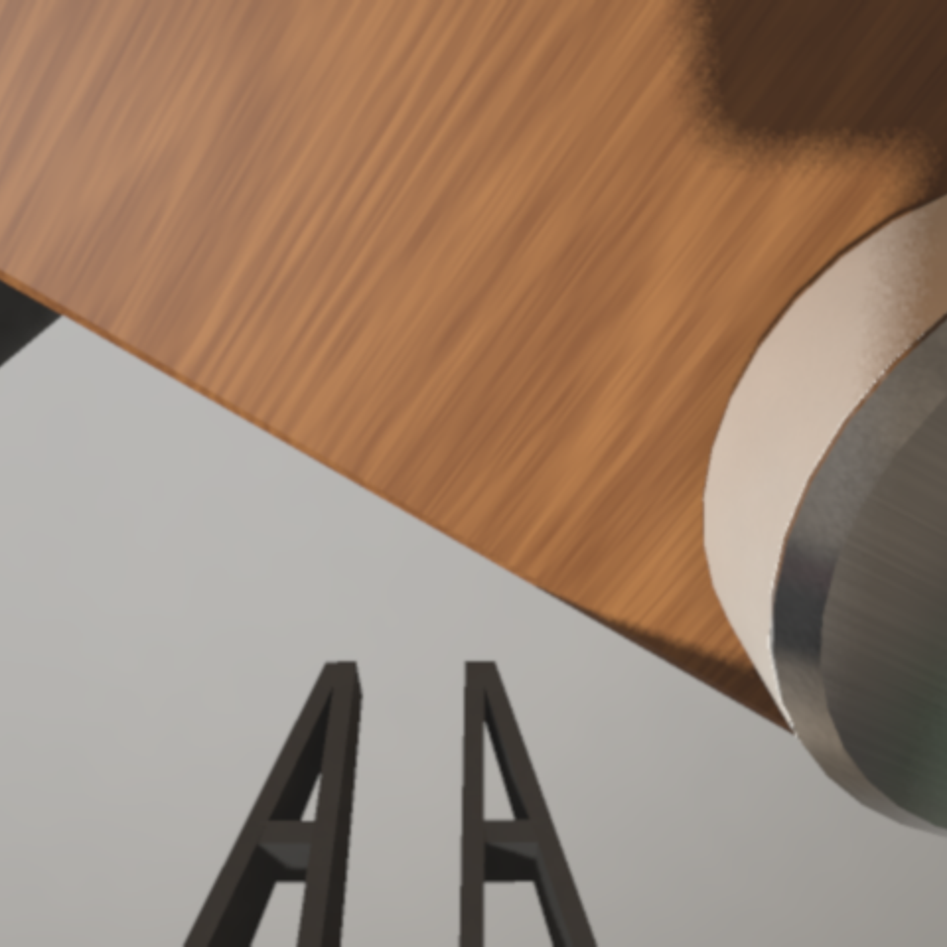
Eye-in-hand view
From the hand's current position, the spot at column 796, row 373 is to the right.
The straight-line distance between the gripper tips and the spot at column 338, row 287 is five centimetres.
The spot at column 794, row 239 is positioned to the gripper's right.
